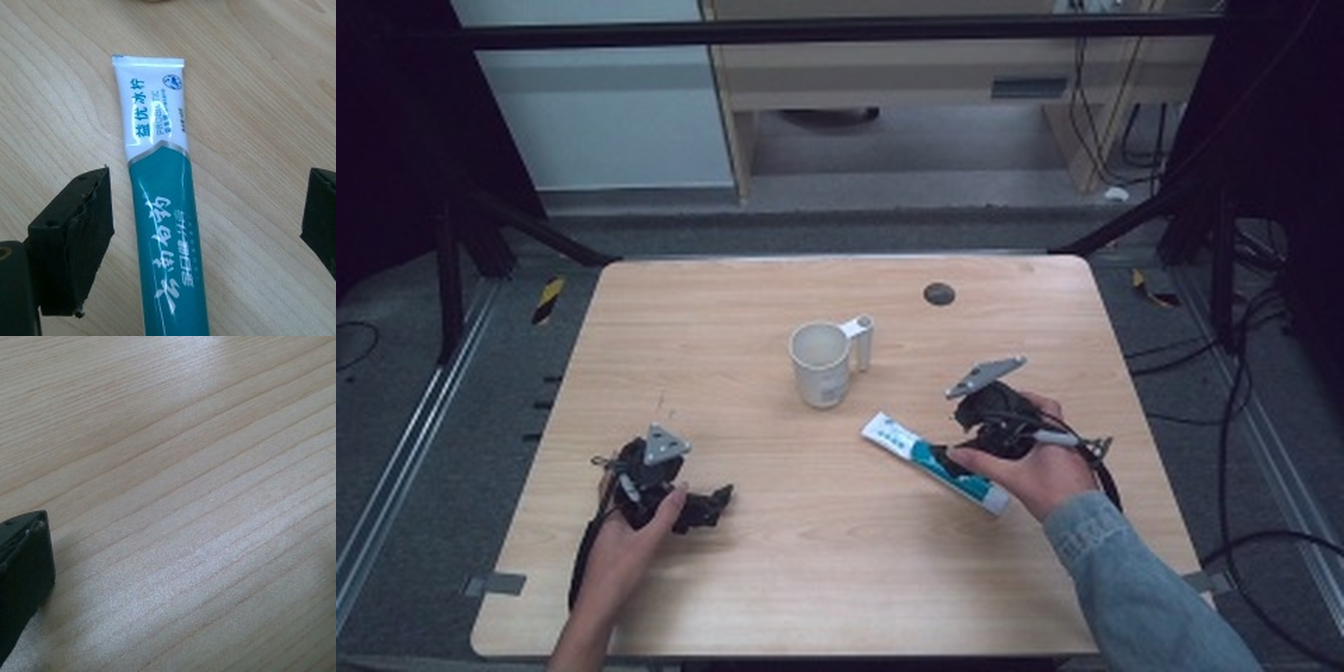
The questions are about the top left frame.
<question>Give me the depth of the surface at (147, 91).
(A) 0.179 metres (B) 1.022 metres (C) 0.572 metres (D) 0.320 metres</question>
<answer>A</answer>
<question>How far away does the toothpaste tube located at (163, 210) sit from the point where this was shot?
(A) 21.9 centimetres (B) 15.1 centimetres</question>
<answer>B</answer>
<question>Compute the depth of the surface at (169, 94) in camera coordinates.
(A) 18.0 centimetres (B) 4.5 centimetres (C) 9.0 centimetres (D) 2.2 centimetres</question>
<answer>A</answer>
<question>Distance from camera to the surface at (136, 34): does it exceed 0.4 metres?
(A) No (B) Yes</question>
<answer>A</answer>
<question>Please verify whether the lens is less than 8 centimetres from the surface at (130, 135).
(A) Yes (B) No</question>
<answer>B</answer>
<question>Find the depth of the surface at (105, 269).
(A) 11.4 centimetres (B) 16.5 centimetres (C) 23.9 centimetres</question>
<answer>B</answer>
